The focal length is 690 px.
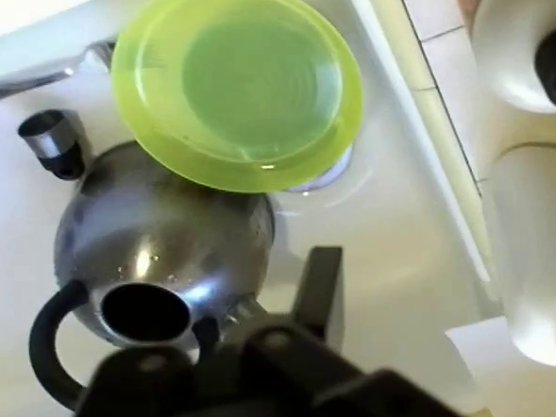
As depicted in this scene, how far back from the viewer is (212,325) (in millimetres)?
620

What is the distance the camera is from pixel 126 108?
1.786 feet

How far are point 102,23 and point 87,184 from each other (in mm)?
149

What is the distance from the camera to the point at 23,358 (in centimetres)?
85.8

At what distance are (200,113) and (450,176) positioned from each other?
217 millimetres

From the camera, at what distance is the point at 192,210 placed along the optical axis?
0.621 meters

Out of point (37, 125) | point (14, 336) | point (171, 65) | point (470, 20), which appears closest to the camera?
point (470, 20)

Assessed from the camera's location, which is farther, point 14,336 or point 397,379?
point 14,336

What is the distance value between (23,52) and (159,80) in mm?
130

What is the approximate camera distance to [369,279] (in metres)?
0.738

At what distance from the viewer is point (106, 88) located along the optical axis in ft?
2.042

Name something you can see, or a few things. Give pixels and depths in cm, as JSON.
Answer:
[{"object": "kettle", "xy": [165, 236], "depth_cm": 61.0}, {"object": "green bowl", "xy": [241, 84], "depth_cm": 55.4}]

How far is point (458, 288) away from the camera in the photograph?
2.271 ft

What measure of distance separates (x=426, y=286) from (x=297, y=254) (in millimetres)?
139

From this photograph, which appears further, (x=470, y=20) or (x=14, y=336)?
(x=14, y=336)

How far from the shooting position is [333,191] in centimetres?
67.4

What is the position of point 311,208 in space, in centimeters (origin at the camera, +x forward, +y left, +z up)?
(68.8, -3.5, 0.0)

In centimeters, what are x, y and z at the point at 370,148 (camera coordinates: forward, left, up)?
(63.2, -8.5, 5.5)
